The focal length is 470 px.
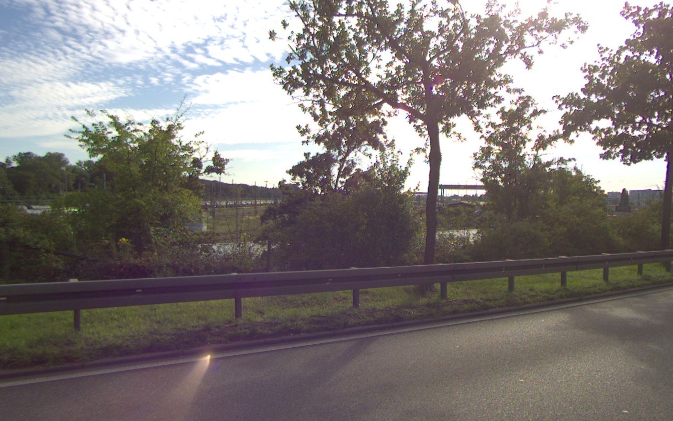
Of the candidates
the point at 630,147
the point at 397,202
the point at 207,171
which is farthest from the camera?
the point at 630,147

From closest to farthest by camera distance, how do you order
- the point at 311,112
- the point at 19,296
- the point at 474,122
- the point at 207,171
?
the point at 19,296 < the point at 474,122 < the point at 311,112 < the point at 207,171

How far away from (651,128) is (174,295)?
18.0 metres

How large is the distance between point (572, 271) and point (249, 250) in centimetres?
860

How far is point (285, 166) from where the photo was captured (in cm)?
1968

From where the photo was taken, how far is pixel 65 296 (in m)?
5.02

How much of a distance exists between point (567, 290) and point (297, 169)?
480 inches

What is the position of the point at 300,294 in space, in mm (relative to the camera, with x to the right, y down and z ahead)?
(-612, 1384, 7996)

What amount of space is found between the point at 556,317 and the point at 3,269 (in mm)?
9356

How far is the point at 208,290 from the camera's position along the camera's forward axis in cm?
584

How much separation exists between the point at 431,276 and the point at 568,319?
2185 mm

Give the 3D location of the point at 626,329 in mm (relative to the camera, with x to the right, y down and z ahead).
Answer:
(4166, 1651, 6882)

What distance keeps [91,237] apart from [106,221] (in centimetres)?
205

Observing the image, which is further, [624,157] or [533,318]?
[624,157]

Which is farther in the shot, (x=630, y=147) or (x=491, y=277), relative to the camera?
(x=630, y=147)

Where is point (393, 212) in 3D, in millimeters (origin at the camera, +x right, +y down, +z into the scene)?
(1529, 61, 12713)

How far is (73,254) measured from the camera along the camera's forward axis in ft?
28.8

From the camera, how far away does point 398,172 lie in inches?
521

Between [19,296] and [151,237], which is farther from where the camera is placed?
[151,237]

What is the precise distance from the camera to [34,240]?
8.38 metres

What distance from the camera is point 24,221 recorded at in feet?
28.9

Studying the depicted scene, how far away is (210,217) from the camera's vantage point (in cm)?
1121

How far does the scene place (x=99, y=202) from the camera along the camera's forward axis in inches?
419
